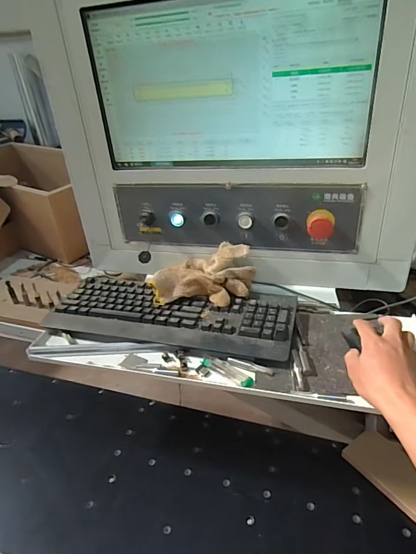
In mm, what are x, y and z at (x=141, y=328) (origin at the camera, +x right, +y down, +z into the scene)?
(-114, 87, 631)

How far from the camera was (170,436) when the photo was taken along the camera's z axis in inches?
28.60

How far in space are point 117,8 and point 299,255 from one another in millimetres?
489

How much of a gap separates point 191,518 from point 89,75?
0.743 meters

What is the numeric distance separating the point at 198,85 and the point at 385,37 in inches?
10.50

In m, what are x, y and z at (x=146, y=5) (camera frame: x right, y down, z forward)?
(-0.090, -0.402, 0.544)

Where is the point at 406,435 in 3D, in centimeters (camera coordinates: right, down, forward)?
(21.7, 17.3, 40.3)

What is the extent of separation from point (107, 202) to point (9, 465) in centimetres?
53.9

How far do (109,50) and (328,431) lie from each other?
1.156 metres

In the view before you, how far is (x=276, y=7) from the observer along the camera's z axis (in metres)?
0.502

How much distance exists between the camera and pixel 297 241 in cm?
66.3

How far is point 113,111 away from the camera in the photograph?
0.634 meters

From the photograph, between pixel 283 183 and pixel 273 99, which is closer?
pixel 273 99

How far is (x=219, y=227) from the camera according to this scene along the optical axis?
69.1 cm

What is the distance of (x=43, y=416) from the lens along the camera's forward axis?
2.613ft

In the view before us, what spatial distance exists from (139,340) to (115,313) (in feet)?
0.264

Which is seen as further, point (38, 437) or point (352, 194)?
point (38, 437)

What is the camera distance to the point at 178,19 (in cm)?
54.2

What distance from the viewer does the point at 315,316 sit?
658 millimetres

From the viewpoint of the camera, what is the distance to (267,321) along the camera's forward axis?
61.4cm

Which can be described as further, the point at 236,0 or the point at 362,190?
the point at 362,190

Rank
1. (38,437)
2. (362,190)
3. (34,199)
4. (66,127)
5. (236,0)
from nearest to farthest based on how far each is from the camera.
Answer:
(236,0)
(362,190)
(66,127)
(38,437)
(34,199)

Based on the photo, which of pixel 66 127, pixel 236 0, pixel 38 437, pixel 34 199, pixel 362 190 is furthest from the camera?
pixel 34 199
